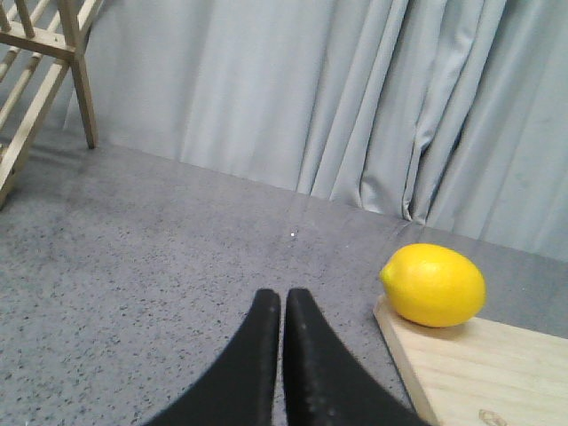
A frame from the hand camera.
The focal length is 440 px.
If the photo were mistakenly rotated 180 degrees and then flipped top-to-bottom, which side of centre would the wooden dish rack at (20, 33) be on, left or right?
right

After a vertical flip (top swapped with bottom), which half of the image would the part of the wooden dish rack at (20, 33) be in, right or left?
left

